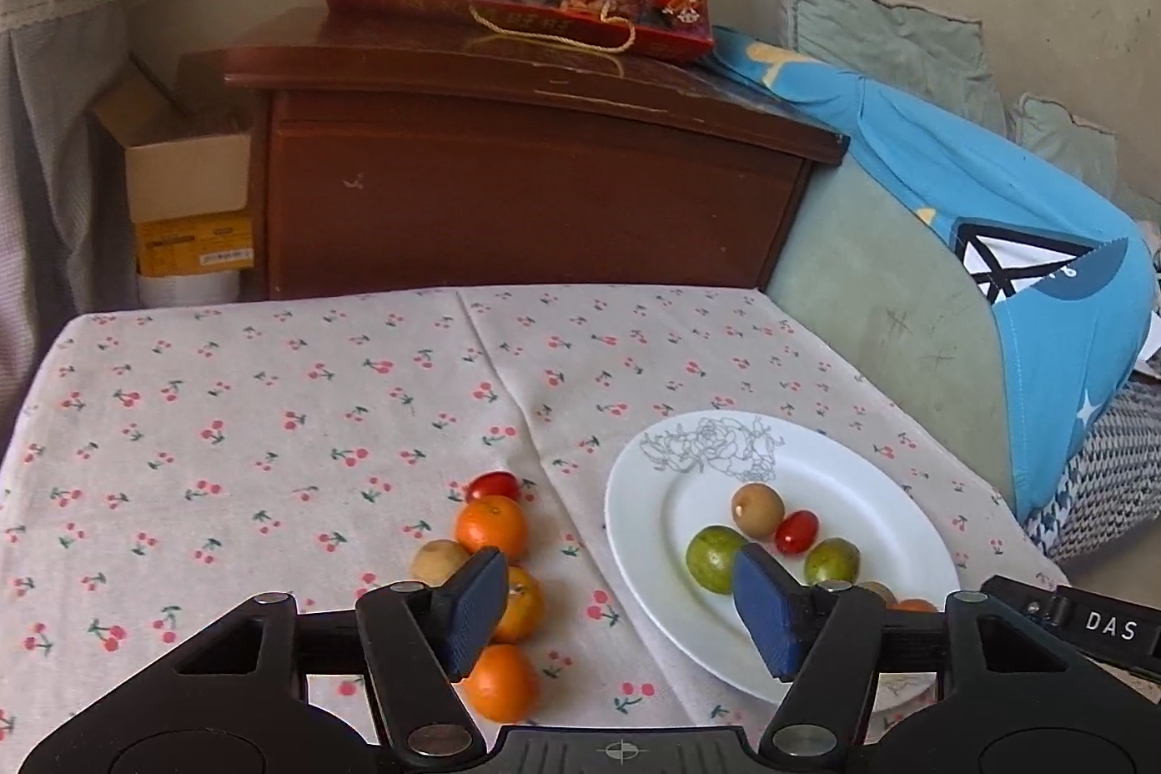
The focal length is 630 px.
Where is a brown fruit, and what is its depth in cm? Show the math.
Pixel: (755, 507)
Opposite edges: (737, 490), (775, 528)
Size in the image = √((775 - 737)² + (528 - 490)²) = 54 px
Physical size ≈ 2.7 cm
Distance = focal length × physical size / size in the image = 630 × 2.7 / 54 = 31.5 cm
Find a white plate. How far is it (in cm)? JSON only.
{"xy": [675, 477], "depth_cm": 33.0}
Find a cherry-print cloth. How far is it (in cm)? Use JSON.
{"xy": [194, 462], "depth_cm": 25.0}
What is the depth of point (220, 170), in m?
0.42
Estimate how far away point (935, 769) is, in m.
0.05
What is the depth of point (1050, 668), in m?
0.07
